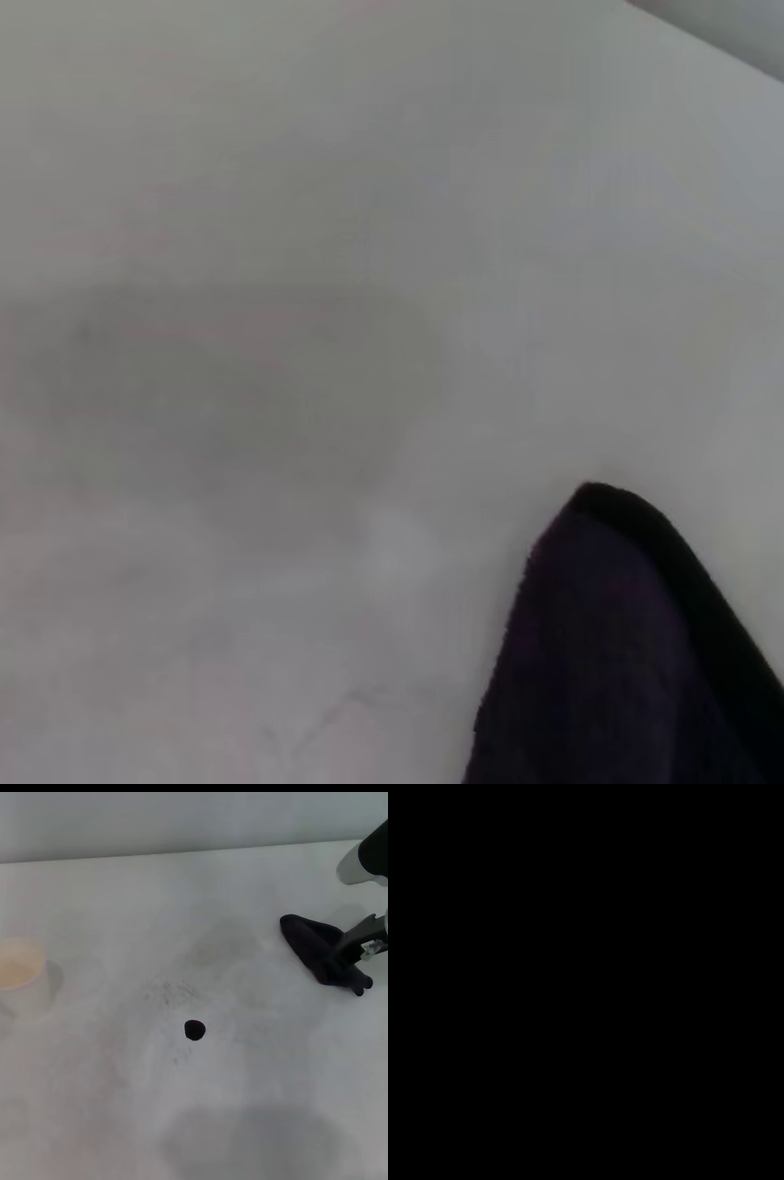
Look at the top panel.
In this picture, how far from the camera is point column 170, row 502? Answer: 0.220 m
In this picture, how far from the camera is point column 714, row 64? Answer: 0.311 m
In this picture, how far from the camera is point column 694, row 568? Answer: 0.221 m
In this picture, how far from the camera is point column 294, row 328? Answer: 0.247 m
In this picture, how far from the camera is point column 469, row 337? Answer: 0.250 m
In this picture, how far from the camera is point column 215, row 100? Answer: 0.285 m
